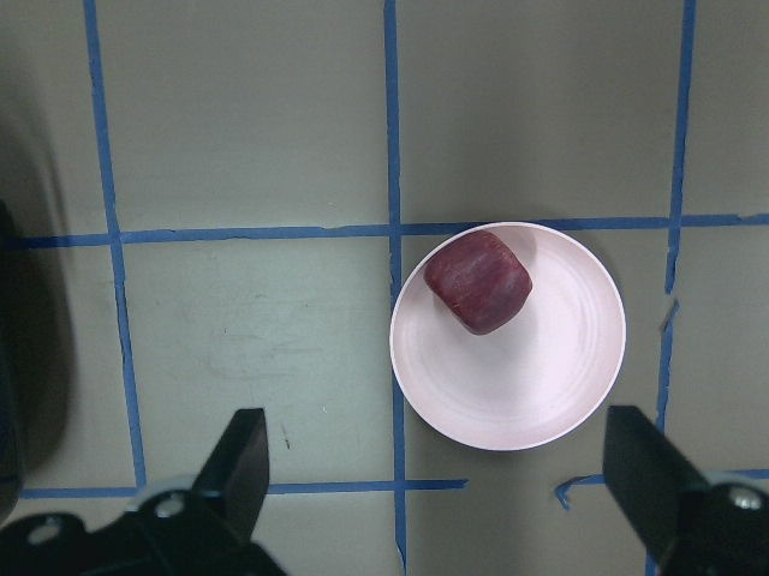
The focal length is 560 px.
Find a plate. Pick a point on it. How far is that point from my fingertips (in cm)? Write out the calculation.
Where the fingertips would meet: pixel (434, 422), depth ≈ 15.9 cm
Plate: pixel (517, 387), depth ≈ 49.9 cm
Forward = object depth - fingertip depth = 49.9 - 15.9 = 34.0 cm
Right of the fingertips ≈ 9.8 cm
Down from the fingertips ≈ 5.1 cm
Straight-line distance = √(forward² + right² + down²) = √(34.0² + 9.8² + 5.1²) = 35.7 cm
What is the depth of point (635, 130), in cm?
46.4
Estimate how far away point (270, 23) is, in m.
0.447
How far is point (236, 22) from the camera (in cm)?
44.6
